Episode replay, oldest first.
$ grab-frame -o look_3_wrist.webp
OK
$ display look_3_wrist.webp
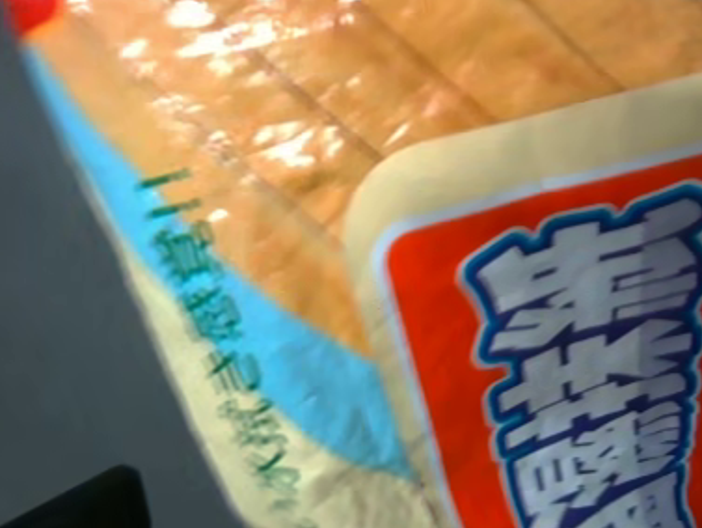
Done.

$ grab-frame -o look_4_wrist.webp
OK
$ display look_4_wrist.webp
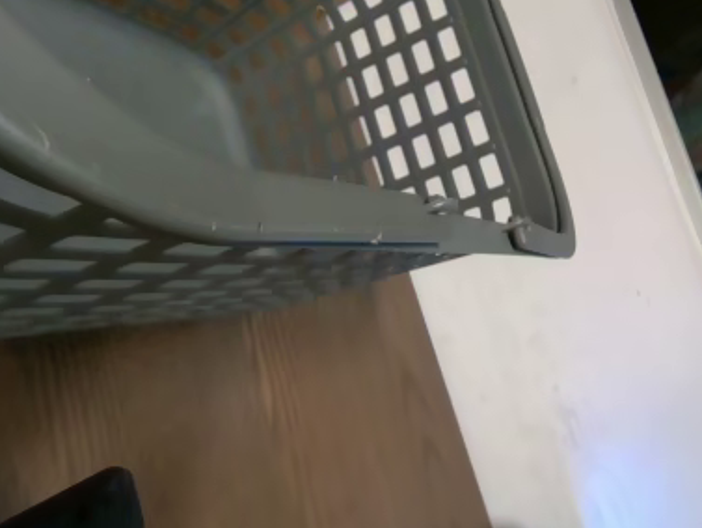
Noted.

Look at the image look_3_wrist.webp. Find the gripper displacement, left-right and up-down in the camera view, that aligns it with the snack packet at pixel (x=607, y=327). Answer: right 22 mm; up 38 mm
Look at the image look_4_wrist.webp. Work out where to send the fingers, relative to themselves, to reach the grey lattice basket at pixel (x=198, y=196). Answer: left 39 mm; up 40 mm; forward 31 mm
